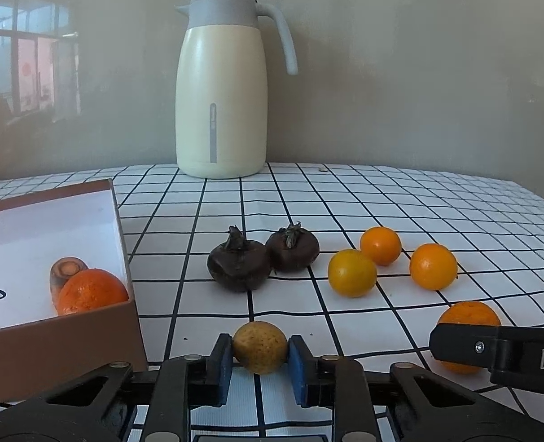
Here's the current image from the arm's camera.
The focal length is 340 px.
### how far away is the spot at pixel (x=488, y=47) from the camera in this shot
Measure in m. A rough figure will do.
0.52m

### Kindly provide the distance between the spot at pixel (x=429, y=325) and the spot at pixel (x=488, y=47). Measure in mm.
639mm

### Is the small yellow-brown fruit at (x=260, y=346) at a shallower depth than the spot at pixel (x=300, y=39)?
yes

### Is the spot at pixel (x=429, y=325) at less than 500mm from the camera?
yes

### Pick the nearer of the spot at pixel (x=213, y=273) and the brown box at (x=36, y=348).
the brown box at (x=36, y=348)

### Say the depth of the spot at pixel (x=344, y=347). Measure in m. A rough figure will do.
0.17m

